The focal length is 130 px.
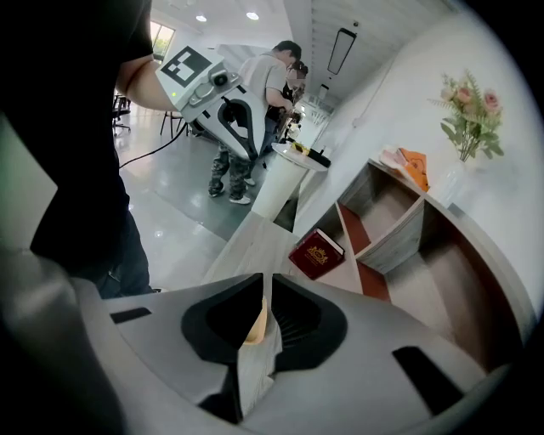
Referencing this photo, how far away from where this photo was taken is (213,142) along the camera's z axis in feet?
8.092

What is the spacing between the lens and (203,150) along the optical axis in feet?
6.678

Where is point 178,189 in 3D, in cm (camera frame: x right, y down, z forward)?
(-100.6, -27.7, 124.2)

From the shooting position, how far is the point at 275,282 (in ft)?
0.321

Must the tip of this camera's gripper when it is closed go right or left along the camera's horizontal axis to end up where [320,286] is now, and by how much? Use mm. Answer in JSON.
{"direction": "right", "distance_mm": 42}

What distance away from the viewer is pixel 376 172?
40.7 centimetres

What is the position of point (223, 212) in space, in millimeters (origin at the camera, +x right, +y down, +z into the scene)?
(-464, -12, 1263)

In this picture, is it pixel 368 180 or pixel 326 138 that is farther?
pixel 326 138

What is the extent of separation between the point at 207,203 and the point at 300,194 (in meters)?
1.317

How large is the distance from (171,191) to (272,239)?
1246 mm

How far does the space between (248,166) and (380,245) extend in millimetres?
1094

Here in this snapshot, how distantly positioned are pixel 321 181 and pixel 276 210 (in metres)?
0.568

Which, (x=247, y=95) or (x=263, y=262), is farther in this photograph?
(x=263, y=262)

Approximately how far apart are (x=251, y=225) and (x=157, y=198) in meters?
1.149

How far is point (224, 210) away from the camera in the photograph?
50.67 inches

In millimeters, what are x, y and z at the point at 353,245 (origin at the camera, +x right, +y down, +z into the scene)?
(229, 86, 312)

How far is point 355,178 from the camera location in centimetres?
45.0

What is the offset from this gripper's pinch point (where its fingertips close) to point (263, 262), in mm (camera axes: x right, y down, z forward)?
(-22, 163, 439)

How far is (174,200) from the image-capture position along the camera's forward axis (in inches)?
44.30

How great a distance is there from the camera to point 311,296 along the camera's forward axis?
69 millimetres

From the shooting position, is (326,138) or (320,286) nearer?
(320,286)

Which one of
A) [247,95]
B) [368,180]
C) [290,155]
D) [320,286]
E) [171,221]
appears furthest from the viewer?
[171,221]

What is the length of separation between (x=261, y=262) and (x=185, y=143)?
2.665m

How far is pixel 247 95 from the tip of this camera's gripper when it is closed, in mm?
228

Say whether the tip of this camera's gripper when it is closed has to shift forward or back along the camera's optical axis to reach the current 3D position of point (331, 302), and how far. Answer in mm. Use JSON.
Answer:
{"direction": "back", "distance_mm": 47}

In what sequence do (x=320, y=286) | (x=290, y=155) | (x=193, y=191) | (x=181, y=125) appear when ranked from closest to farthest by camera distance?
(x=320, y=286)
(x=290, y=155)
(x=193, y=191)
(x=181, y=125)

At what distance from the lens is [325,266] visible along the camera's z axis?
515mm
